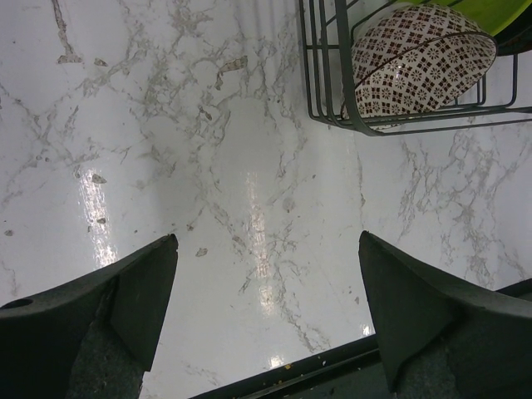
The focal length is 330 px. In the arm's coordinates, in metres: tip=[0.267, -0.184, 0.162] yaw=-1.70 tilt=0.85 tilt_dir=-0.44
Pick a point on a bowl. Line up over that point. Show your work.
Bowl: at (421, 54)
Spot straight below the gripper: (213, 208)
Offset right in the image ≈ 0.172 m
Offset up in the image ≈ 0.134 m
Image right, in the arm's axes = (cos(yaw), sin(yaw)) = (cos(-1.70), sin(-1.70)) = (-0.129, -0.992)
Image up, in the arm's axes = (-sin(yaw), cos(yaw)) = (0.992, -0.129)
Move = offset right × image right + offset up × image up = 0.172 × (-0.129, -0.992) + 0.134 × (0.992, -0.129) = (0.111, -0.188) m
Target = tip + move = (0.267, -0.184) + (0.111, -0.188) = (0.378, -0.372) m
Distance to move = √(0.111² + (-0.188)²) = 0.218 m
Lined up to begin with (within 0.02 m)? 0.218 ≥ 0.02, so no
